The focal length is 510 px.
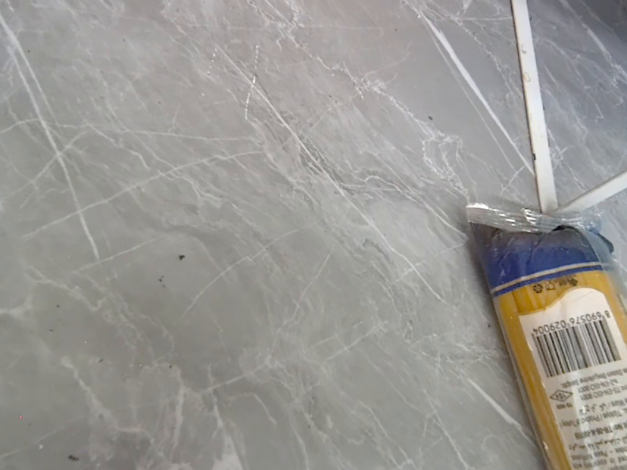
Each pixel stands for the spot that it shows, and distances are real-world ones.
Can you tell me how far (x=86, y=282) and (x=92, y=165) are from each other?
0.148 feet

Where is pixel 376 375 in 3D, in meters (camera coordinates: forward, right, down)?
(0.214, 0.027, 0.056)

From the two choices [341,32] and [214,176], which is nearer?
[214,176]

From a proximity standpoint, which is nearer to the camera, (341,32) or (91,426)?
(91,426)

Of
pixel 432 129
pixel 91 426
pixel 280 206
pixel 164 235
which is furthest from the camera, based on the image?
pixel 432 129

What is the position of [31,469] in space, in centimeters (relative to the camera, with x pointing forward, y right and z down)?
(16.7, -9.0, 7.0)

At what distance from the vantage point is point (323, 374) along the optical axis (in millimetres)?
207

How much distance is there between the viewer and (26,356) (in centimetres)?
17.7

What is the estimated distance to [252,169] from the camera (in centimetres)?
22.8

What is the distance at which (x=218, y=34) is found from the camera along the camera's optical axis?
0.812 feet

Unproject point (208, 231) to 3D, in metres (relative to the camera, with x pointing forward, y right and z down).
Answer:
(0.213, -0.043, -0.001)

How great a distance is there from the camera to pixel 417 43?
0.951 ft

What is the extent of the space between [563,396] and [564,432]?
1.4cm

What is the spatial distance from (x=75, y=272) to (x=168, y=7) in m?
0.13

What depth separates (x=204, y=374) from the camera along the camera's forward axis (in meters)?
0.19

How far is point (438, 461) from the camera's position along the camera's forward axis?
0.21 metres

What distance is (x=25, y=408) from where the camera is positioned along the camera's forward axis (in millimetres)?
172

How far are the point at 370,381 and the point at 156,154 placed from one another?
12.6 centimetres

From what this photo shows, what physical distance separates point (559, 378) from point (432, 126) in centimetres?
13.2

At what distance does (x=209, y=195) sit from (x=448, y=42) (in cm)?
17.4

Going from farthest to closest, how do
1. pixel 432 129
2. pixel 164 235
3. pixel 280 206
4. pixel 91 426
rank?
pixel 432 129 > pixel 280 206 > pixel 164 235 > pixel 91 426

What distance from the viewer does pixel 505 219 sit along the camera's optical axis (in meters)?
0.26

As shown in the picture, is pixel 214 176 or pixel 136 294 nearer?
pixel 136 294
